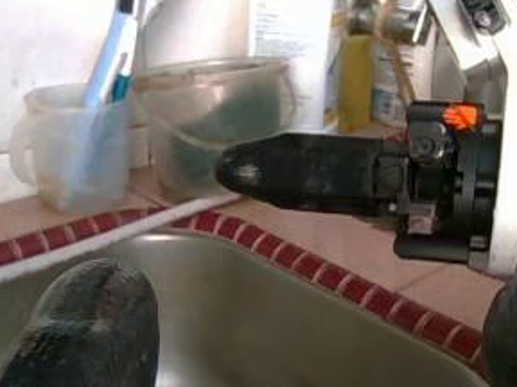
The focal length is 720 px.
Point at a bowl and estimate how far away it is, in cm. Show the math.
Location: (207, 106)
Edges: (150, 139), (294, 108)
Size in pixels = √((294 - 150)² + (139 - 108)²) = 147 px
Real size ≈ 11.1 cm
Depth = focal length · real size / size in pixels = 720 · 11.1 / 147 = 54.4 cm
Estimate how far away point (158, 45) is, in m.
0.580
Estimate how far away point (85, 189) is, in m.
0.507
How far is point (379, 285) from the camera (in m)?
0.442
